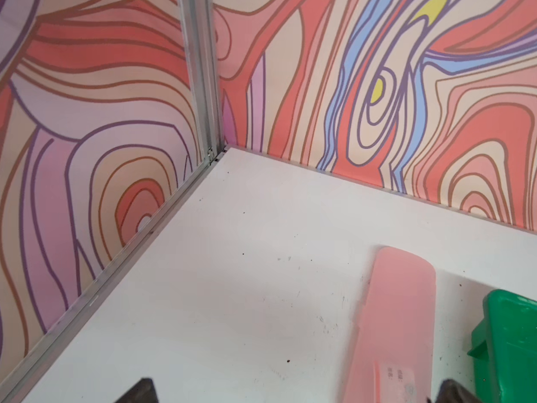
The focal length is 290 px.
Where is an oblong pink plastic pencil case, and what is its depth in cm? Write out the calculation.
Pixel: (395, 350)
Opposite edges: (348, 354), (432, 359)
Span in pixels = √((432 - 348)² + (359 - 354)²) = 84 px
Physical span ≈ 8.4 cm
Depth = focal length × physical span / span in pixels = 290 × 8.4 / 84 = 29.0 cm
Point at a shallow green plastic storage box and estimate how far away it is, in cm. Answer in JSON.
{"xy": [490, 318], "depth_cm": 27.3}
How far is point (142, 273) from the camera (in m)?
0.336
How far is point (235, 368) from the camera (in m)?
0.279
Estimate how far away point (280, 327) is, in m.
0.310
